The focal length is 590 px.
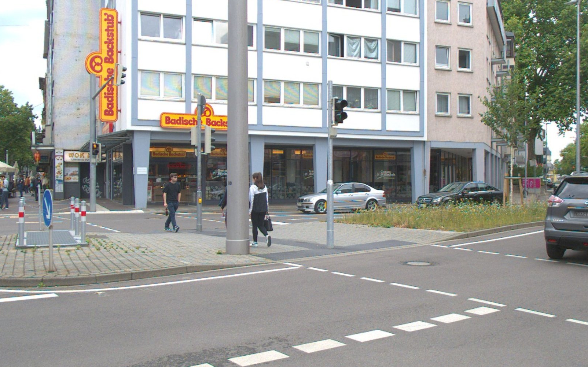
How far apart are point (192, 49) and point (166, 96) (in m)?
2.71

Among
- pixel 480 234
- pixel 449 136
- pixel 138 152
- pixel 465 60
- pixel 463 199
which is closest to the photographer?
pixel 480 234

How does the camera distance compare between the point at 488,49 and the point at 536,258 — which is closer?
the point at 536,258

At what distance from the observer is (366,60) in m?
34.7

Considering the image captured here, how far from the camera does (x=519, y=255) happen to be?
12.1 m

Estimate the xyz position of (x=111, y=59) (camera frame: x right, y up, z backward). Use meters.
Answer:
(-9.58, 6.22, -31.18)

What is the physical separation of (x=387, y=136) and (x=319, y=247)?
22.5m

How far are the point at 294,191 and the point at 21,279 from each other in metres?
28.0

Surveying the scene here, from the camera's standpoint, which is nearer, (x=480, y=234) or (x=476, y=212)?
(x=480, y=234)

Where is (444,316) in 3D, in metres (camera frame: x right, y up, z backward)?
(1.76, -1.48, -6.90)

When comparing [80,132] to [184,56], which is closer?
[184,56]

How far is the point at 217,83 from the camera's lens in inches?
1235

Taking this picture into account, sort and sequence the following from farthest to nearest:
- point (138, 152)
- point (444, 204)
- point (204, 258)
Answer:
point (138, 152) > point (444, 204) > point (204, 258)

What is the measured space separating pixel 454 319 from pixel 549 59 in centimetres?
7444

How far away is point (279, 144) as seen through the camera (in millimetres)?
35929

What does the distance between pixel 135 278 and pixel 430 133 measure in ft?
97.7

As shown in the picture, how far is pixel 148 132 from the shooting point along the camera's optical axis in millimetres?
29971

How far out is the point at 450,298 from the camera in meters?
7.91

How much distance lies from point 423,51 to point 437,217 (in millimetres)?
20690

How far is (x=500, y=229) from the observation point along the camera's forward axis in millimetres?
16963

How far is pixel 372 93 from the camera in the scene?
35551 mm

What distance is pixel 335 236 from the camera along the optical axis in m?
16.1

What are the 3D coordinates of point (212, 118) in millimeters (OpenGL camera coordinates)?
(-4214, 3242, -30828)
